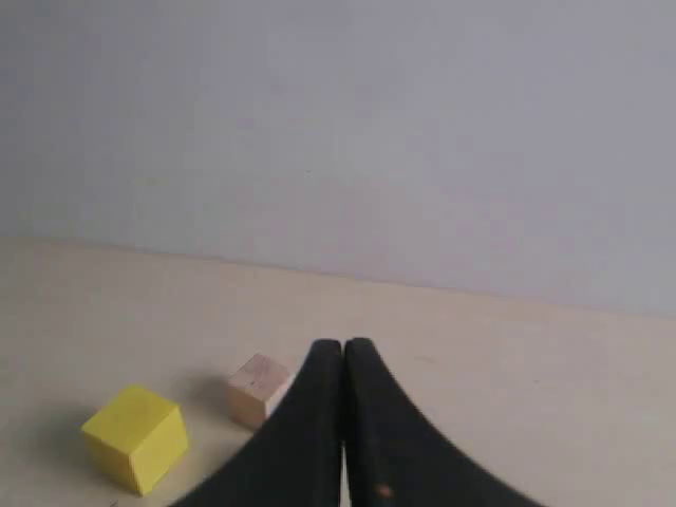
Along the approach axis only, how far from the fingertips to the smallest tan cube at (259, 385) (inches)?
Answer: Approximately 13 inches
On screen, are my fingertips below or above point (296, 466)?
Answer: Above
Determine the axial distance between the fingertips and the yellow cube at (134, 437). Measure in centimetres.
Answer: Approximately 26 centimetres
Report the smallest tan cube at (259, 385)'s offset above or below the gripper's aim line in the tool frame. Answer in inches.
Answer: 10 inches down
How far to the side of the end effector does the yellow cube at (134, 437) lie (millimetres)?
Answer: 170 millimetres to the left
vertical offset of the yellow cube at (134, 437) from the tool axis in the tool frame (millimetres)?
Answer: 245 millimetres down
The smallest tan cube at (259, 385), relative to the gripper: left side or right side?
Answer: Left
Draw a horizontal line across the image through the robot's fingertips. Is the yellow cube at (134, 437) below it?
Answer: Yes
